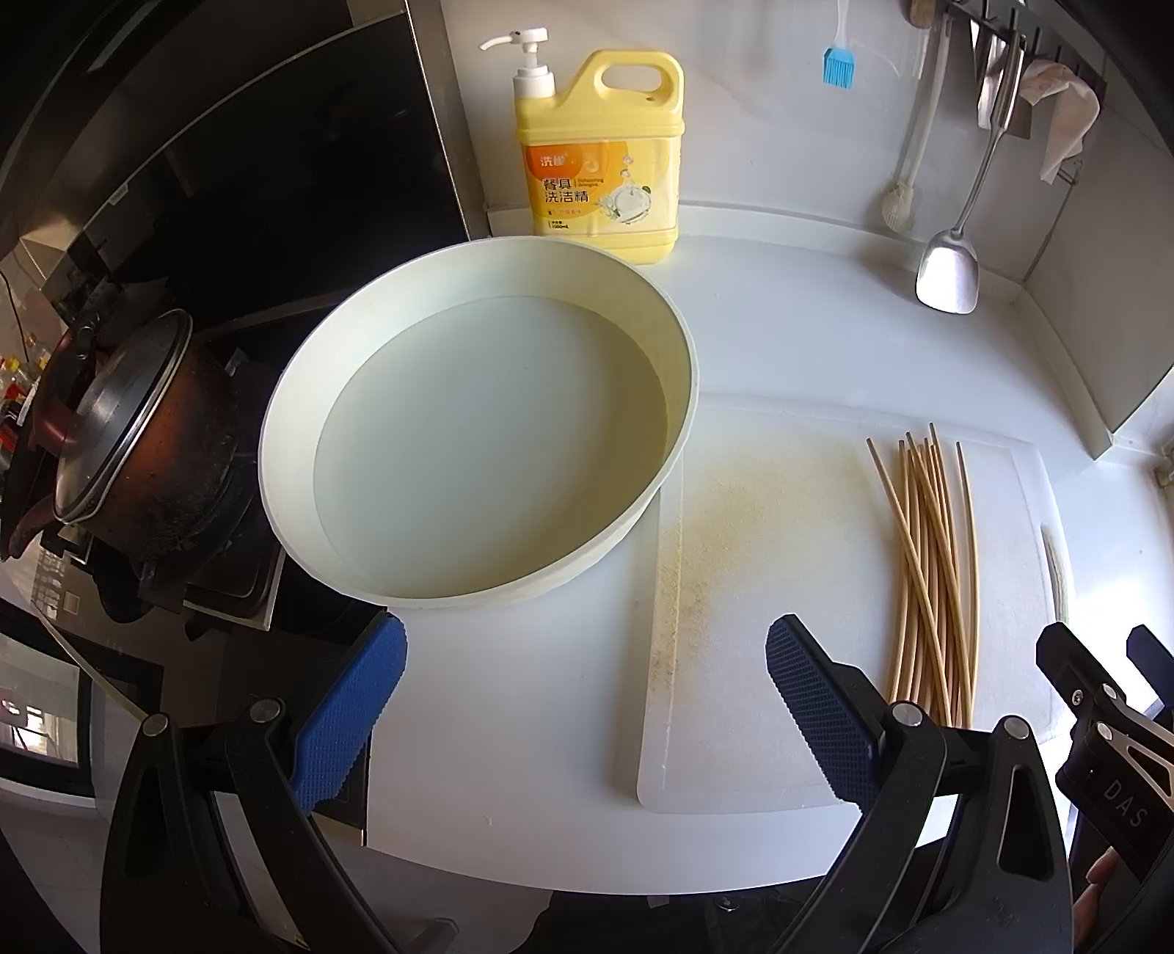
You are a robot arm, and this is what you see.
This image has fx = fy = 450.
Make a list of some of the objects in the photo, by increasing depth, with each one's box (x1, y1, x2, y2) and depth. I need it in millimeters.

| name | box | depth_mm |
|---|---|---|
| wooden chopstick | [902, 446, 929, 703] | 198 |
| wooden chopstick | [889, 441, 911, 701] | 211 |
| wooden chopstick | [891, 441, 919, 702] | 223 |
| white plastic cutting board | [638, 396, 1067, 813] | 267 |
| yellow dish soap bottle | [481, 28, 684, 264] | 298 |
| white round basin | [259, 237, 698, 608] | 298 |

